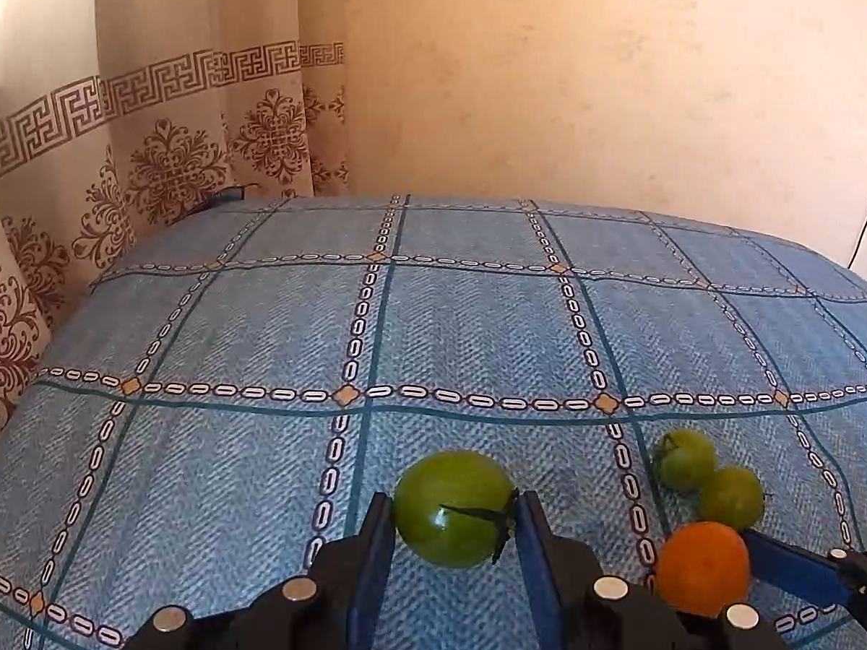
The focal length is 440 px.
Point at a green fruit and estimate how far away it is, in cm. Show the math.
Location: (441, 482)
Edge pixels: (435, 565), (464, 450)
Apparent size = √((464 − 435)² + (565 − 450)²) = 119 px
True size ≈ 3.3 cm
Distance = focal length × true size ÷ apparent size = 440 × 3.3 ÷ 119 = 12.2 cm
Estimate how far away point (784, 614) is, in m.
0.130
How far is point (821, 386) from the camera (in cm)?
22.7
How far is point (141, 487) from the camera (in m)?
0.158
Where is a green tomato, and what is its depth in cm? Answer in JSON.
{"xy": [686, 453], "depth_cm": 16.7}
